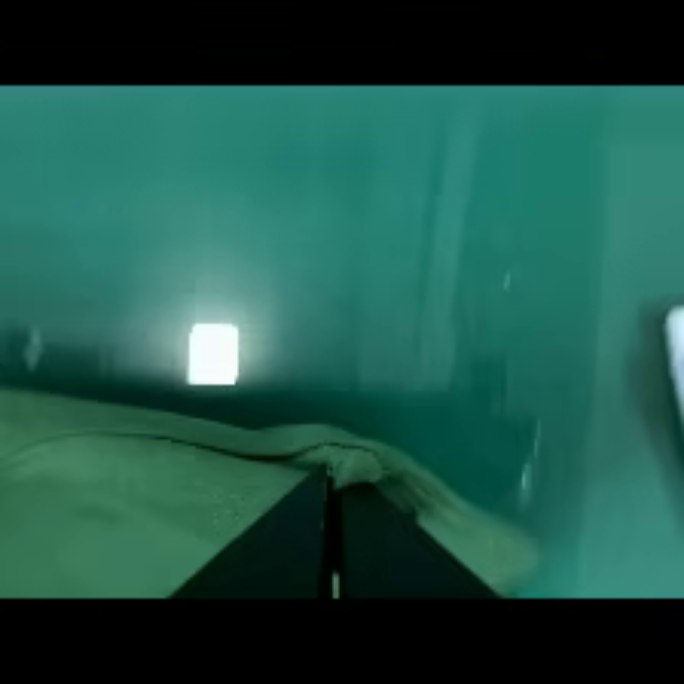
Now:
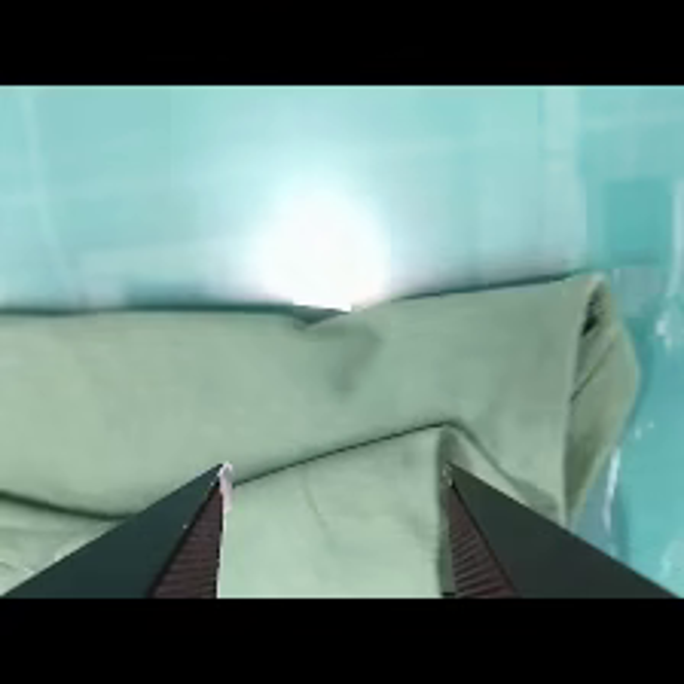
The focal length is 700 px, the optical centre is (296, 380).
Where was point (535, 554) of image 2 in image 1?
on the gripper
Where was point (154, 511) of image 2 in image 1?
on the gripper
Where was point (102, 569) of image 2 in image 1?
on the gripper
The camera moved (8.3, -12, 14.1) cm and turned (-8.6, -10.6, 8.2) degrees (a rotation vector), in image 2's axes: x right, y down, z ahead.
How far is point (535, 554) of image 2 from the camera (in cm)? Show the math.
Match in image 1: it moves with the camera, so can't triangulate
Estimated depth ~ 11.5 cm
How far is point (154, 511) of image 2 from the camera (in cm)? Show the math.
Match in image 1: it moves with the camera, so can't triangulate
Estimated depth ~ 13.8 cm
